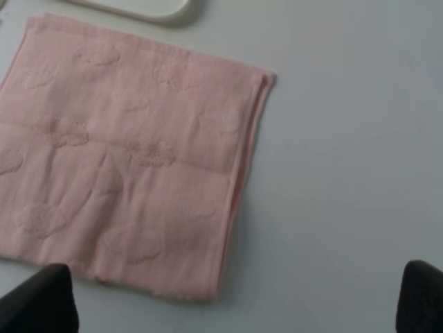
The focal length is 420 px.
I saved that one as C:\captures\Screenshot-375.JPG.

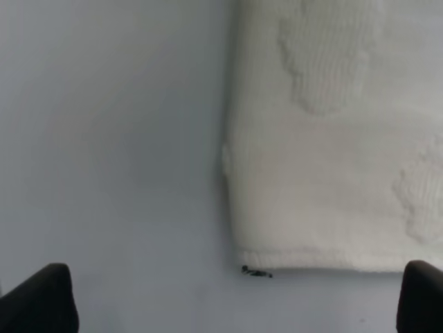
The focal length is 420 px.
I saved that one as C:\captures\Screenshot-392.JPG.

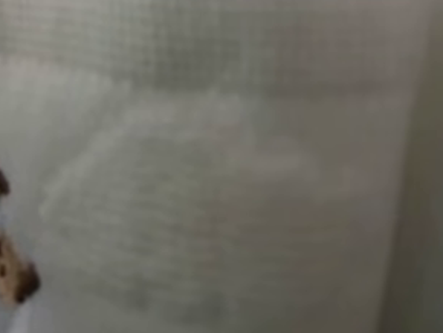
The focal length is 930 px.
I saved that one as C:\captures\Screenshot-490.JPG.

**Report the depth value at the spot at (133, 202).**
113 mm

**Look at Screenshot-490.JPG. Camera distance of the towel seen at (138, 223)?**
113 mm

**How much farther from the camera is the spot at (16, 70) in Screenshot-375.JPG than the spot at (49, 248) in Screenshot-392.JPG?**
241 mm

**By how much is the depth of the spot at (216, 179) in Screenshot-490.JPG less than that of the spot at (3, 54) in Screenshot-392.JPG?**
37 mm

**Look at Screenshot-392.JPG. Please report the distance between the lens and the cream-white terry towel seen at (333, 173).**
151 mm

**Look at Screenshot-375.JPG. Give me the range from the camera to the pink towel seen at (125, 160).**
387 mm

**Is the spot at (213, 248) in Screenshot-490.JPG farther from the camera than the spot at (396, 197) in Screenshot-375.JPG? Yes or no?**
No

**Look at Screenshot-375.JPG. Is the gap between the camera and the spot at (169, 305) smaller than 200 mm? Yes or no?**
No

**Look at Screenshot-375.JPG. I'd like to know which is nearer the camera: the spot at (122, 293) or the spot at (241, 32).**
The spot at (122, 293)

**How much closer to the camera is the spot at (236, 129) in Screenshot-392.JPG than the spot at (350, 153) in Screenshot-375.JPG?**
259 mm

